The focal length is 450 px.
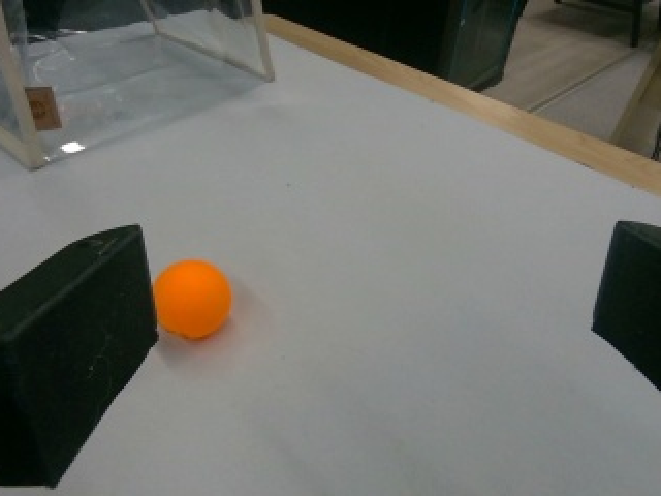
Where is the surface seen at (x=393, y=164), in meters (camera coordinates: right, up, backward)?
(0.052, 0.069, -0.368)

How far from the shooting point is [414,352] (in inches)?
9.28

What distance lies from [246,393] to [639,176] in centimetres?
38.7

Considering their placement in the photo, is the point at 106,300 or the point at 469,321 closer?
the point at 106,300

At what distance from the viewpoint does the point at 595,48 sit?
2.517 meters

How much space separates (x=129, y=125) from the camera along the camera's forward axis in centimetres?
40.3

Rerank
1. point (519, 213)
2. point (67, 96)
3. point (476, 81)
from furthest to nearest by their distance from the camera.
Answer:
point (476, 81)
point (67, 96)
point (519, 213)

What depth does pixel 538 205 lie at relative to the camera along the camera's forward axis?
33.1cm

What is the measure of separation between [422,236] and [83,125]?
1.024 feet

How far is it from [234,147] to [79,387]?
334 mm

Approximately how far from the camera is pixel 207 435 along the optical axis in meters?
0.202

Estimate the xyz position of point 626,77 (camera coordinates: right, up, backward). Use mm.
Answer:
(1505, 865, -2220)

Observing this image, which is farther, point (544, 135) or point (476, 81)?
point (476, 81)

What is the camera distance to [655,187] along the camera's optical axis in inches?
14.96

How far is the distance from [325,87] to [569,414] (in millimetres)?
378

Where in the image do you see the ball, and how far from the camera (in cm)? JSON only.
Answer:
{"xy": [193, 298], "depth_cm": 21.9}

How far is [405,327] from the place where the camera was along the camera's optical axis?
24.8cm

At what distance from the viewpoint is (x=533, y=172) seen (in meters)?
0.363
